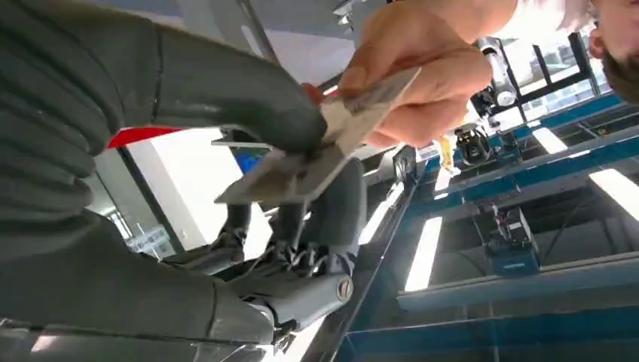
the surface at (478, 153) z distance from camera:
2.04 meters
